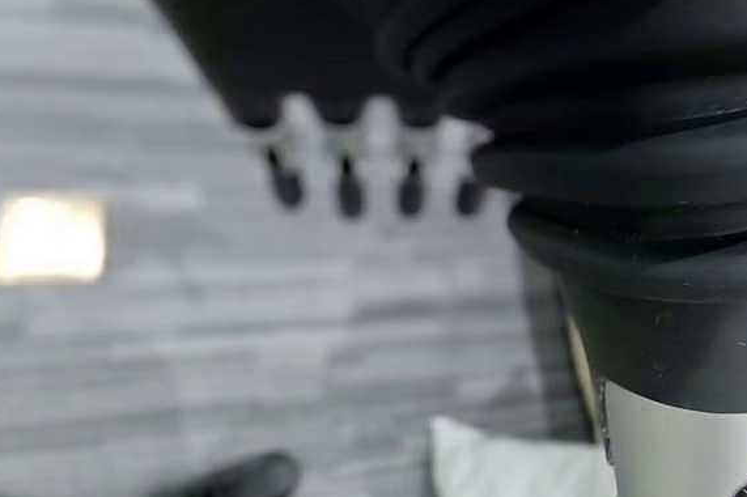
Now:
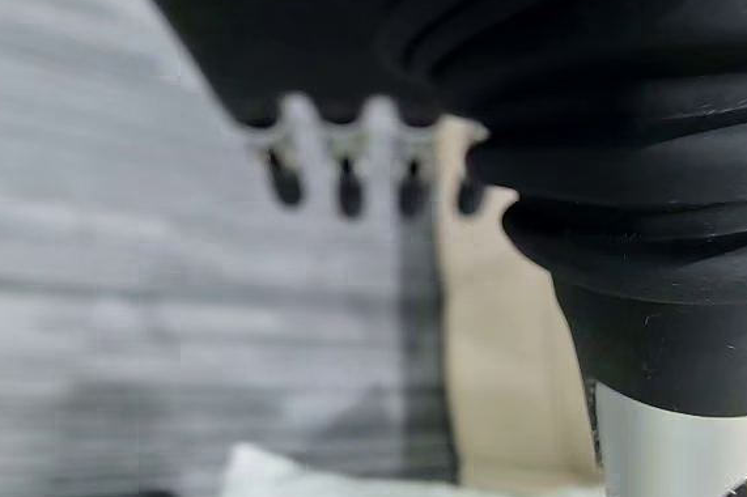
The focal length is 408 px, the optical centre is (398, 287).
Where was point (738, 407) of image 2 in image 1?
on the gripper
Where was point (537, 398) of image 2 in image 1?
hidden
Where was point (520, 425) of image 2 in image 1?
hidden
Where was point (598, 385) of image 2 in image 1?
on the gripper
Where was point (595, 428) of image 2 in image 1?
on the gripper
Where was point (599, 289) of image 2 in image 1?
on the gripper
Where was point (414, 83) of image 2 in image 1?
on the gripper
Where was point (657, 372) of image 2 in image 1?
on the gripper
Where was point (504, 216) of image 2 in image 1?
on the gripper
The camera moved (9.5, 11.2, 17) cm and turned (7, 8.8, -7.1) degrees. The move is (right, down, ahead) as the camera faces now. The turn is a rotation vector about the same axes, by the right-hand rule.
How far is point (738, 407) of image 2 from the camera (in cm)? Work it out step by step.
In image 1: it moves with the camera, so can't triangulate
Estimated depth ≈ 7.9 cm
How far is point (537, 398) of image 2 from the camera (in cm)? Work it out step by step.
In image 1: hidden, so can't triangulate
Estimated depth ≈ 40.5 cm
